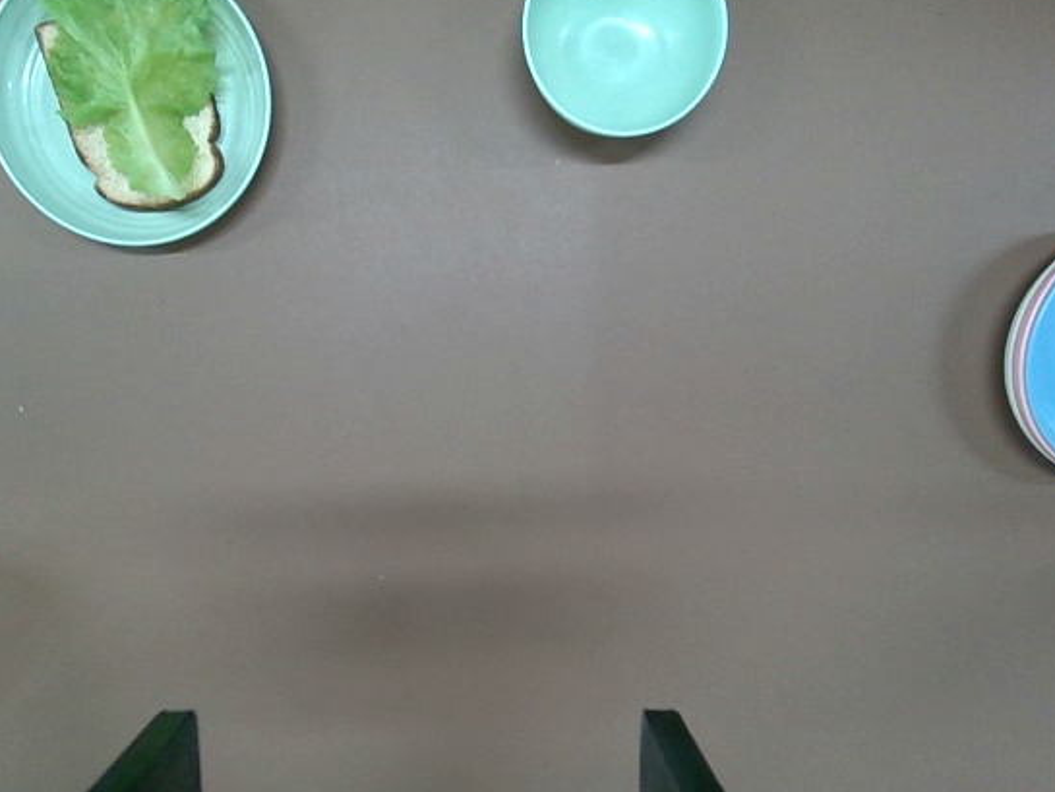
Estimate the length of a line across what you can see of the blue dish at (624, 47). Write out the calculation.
Physical size ~ 13.0 cm
Edges: (525, 54), (723, 54)
Size in the image = 723 - 525 = 198 px
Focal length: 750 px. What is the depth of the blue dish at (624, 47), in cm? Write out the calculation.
Distance from the camera = focal length * physical size / size in the image = 750 * 13.0 / 198 = 49.2 cm
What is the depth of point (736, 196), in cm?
55.4
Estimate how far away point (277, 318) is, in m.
0.56
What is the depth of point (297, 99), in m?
0.54
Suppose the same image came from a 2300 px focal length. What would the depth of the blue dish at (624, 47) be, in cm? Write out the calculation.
Distance from the camera = focal length * physical size / size in the image = 2300 * 13.0 / 198 = 151.0 cm
